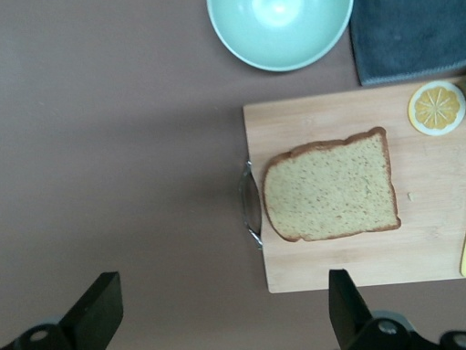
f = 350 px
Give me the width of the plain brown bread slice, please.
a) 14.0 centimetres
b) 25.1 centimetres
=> a
